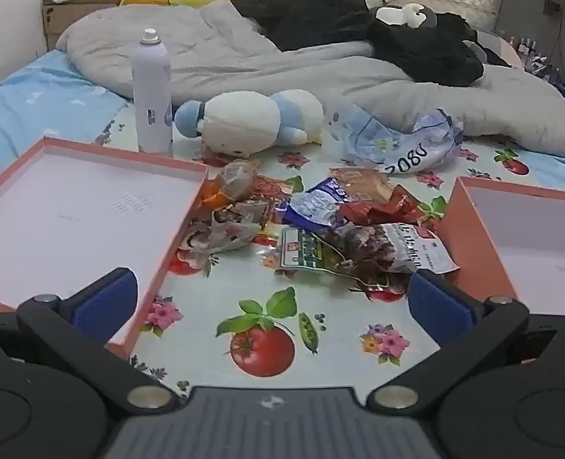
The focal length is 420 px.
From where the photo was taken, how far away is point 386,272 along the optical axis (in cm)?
51.8

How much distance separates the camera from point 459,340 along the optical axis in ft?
0.26

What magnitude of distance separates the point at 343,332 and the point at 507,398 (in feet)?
1.35

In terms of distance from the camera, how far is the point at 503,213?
570 mm

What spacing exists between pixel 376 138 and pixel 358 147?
45mm

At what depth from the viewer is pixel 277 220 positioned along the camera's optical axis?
593 mm

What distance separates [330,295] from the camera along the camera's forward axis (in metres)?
0.50

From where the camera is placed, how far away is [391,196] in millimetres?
621

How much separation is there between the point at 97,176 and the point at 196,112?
19.3 centimetres

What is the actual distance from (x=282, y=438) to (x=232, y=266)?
46.9 centimetres

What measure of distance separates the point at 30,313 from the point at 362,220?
1.651ft

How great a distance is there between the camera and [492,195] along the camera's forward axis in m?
0.55

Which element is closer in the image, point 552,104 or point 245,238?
point 245,238

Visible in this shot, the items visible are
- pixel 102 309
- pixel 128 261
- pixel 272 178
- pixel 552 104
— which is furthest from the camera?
pixel 552 104

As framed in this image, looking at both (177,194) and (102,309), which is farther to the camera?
(177,194)

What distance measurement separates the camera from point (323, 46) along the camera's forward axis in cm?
94.4

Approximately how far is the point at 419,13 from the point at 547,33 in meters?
0.97

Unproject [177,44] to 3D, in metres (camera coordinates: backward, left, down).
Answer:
(-1.003, 0.280, -0.483)

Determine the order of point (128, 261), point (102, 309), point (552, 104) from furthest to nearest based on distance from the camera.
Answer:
point (552, 104) > point (128, 261) > point (102, 309)

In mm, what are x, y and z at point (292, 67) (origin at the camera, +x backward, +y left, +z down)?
(-850, -22, -344)

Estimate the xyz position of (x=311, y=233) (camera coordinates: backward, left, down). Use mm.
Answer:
(-564, -39, 6)

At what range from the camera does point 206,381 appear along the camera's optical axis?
1.274 feet
